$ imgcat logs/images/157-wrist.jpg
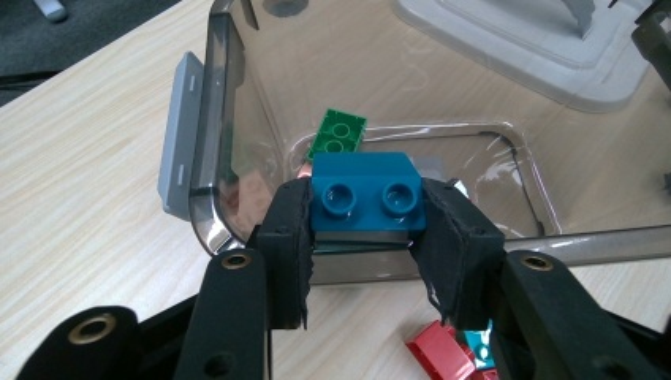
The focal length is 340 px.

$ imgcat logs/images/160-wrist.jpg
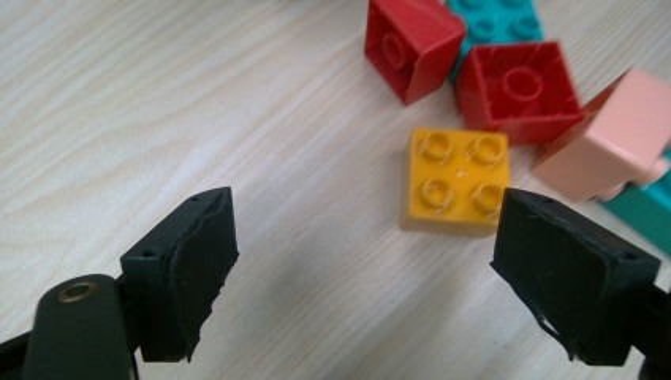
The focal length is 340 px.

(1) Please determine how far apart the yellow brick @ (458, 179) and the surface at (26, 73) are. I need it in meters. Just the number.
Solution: 0.189
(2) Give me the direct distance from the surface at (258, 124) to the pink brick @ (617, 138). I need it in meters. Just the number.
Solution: 0.121
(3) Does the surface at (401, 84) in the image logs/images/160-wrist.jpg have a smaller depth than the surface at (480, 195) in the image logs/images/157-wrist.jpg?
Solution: yes
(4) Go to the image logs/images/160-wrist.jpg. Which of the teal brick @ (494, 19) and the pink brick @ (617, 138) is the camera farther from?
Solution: teal brick
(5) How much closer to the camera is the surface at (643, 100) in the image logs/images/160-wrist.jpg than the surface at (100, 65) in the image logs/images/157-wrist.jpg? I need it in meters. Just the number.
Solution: 0.224
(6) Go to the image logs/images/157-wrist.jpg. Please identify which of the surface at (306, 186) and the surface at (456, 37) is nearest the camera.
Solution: surface at (306, 186)
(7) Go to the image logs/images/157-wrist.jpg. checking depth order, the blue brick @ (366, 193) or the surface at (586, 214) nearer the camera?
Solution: blue brick @ (366, 193)
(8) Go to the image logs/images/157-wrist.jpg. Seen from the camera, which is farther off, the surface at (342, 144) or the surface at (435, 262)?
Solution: surface at (342, 144)
